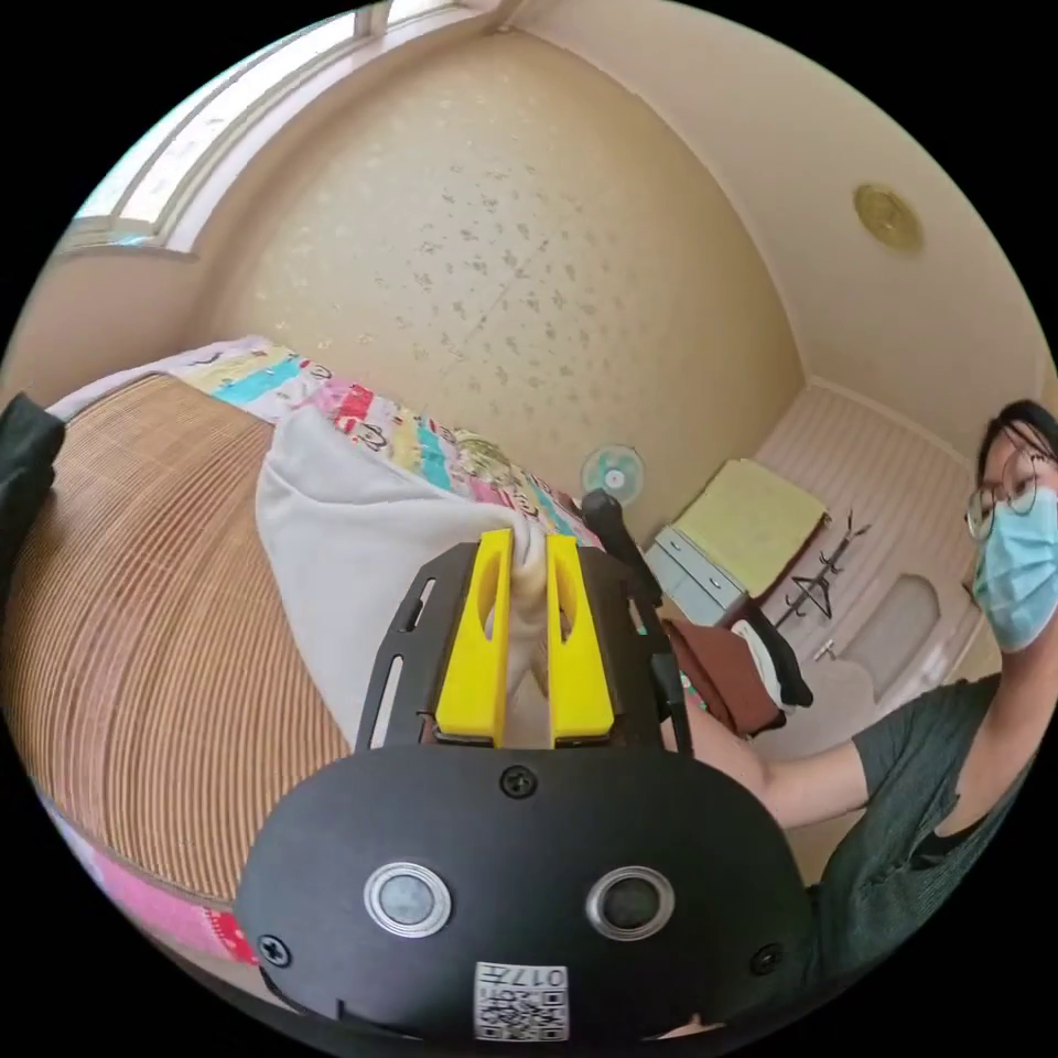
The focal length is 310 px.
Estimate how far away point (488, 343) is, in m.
1.443
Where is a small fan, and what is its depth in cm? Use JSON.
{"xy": [613, 474], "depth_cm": 183.0}
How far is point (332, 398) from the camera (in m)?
0.981
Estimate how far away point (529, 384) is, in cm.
164.2
